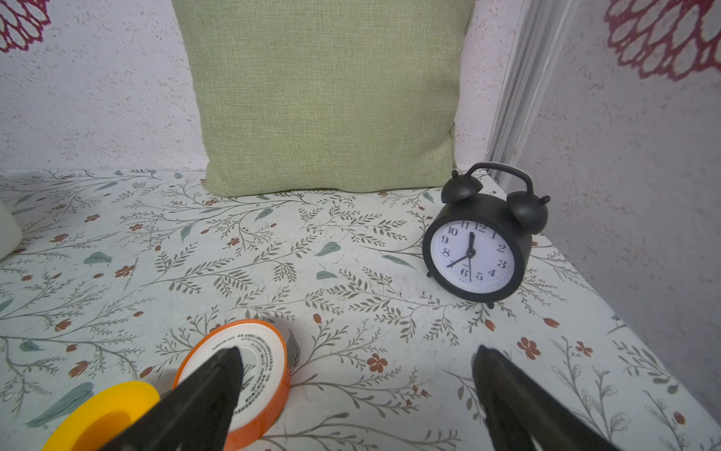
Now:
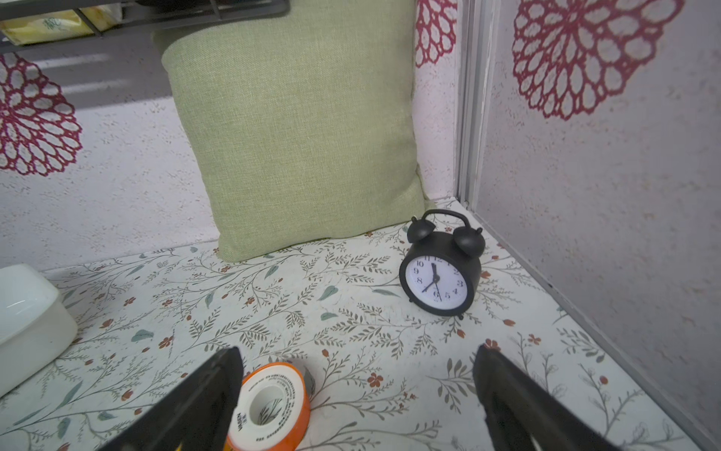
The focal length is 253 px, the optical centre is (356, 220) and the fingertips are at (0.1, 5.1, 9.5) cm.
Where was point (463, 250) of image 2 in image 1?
[519, 221]
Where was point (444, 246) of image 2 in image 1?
[493, 212]
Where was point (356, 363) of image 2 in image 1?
[355, 337]
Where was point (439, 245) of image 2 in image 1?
[487, 210]
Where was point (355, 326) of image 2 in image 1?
[357, 293]
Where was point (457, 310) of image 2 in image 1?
[490, 295]
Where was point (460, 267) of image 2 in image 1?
[513, 242]
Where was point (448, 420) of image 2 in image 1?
[470, 433]
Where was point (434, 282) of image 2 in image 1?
[467, 257]
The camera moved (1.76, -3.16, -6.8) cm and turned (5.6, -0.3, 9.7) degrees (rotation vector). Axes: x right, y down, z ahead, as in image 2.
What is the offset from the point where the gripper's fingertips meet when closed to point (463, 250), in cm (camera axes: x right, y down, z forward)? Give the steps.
Same point in image 1: (519, 221)
Lens distortion: small
Without the rotation = (519, 221) rotated by (-5.6, 0.3, -9.7) degrees = (521, 218)
Shift in x = 521 - 463 = 58 px
Pixels from centre = 521 - 356 = 165 px
Depth = (focal length · move right - pixels from centre · move ahead) / shift = (253 · 1.76 - 165 · (-6.8)) / 58 = (445.28 - (-1122)) / 58 = 1567.28 / 58 = 27.0 cm
Right of the camera ≈ 11.4 cm
Down from the camera ≈ 3.0 cm
From the fingertips = (right, down, depth) - fingertips = (11.4, 3.0, 27.0) - (0.1, 5.1, 9.5) = (11.3, -2.1, 17.5) cm
Between the fingers? no
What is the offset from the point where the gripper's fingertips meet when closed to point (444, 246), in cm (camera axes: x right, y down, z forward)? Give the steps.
Same point in image 1: (493, 212)
Lens distortion: small
Without the rotation = (493, 212) rotated by (-5.6, 0.3, -9.7) degrees = (493, 214)
Shift in x = 493 - 444 = 49 px
Pixels from centre = 493 - 356 = 137 px
Depth = (focal length · move right - pixels from centre · move ahead) / shift = (253 · 1.76 - 137 · (-6.8)) / 49 = (445.28 - (-931.6)) / 49 = 1376.88 / 49 = 28.1 cm
Right of the camera ≈ 9.7 cm
Down from the camera ≈ 2.7 cm
From the fingertips = (right, down, depth) - fingertips = (9.7, 2.7, 28.1) - (0.1, 5.1, 9.5) = (9.6, -2.4, 18.6) cm
Between the fingers? no
